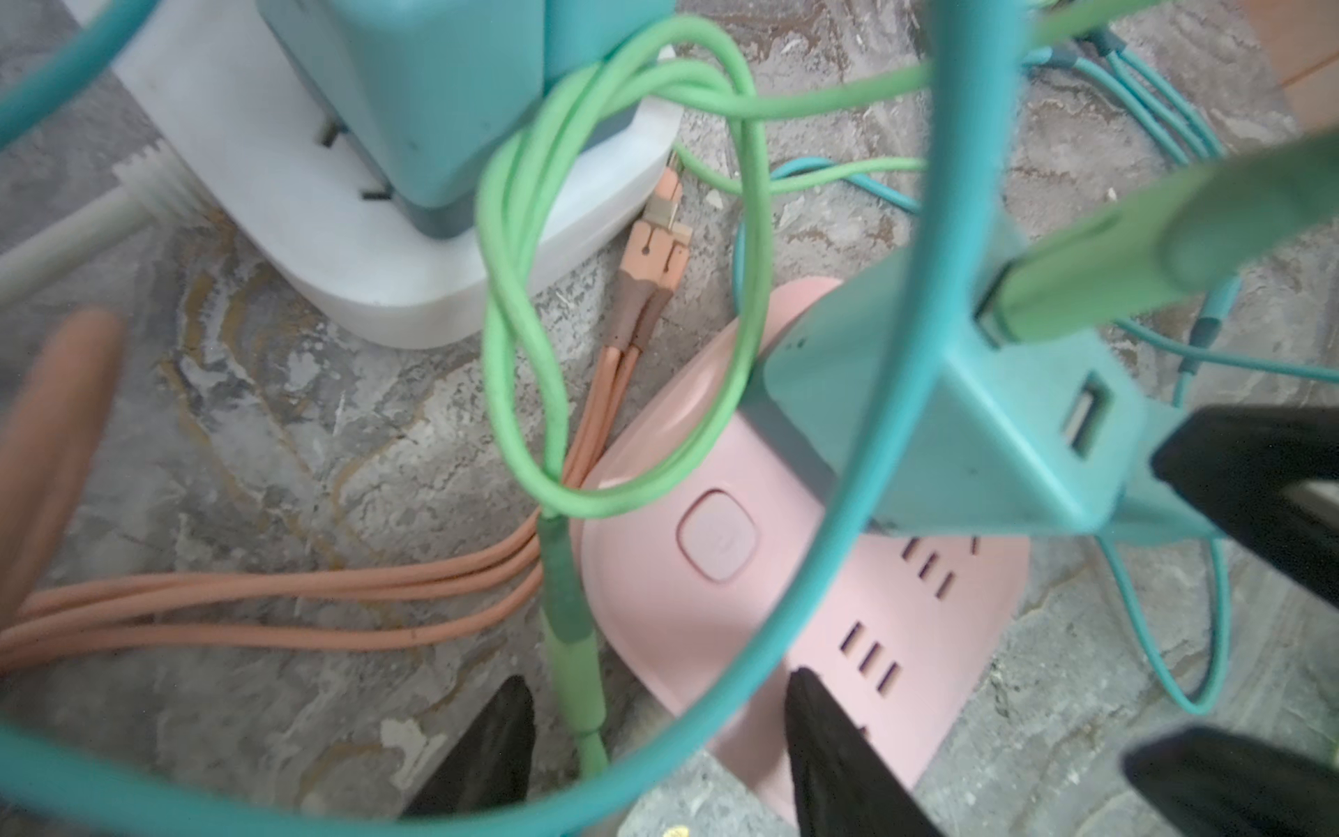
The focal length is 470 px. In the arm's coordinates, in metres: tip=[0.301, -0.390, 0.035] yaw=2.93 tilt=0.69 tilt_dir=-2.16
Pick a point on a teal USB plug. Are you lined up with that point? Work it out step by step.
Teal USB plug: pixel (963, 420)
Where the gripper would land, going straight down: (653, 699)
Error right in the image ≈ 0.025 m
Error up in the image ≈ 0.044 m
Image right, in the arm's axes = (cos(yaw), sin(yaw)) = (cos(2.93), sin(2.93)) = (-0.978, 0.210)
Image up, in the arm's axes = (-sin(yaw), cos(yaw)) = (-0.210, -0.978)
Move = error right * image right + error up * image up = 0.025 * (-0.978, 0.210) + 0.044 * (-0.210, -0.978) = (-0.034, -0.038) m
New position = tip + move = (0.301, -0.390) + (-0.034, -0.038) = (0.267, -0.428) m
Distance to move = sqrt((-0.034)^2 + (-0.038)^2) = 0.051 m
Lined up (within 0.02 m)? 0.051 >= 0.02, so no
